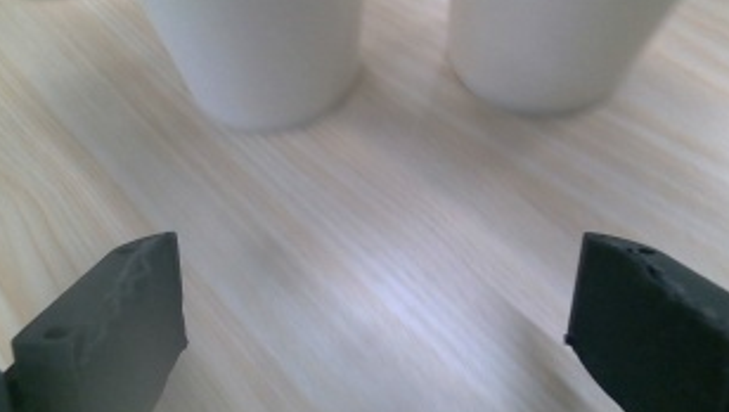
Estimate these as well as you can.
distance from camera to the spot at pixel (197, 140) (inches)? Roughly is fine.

6

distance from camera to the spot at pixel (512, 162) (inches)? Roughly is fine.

6

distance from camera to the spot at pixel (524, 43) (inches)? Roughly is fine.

6

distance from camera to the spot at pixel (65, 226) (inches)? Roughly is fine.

6

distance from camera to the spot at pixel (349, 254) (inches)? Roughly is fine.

5

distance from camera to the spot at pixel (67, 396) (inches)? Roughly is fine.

2

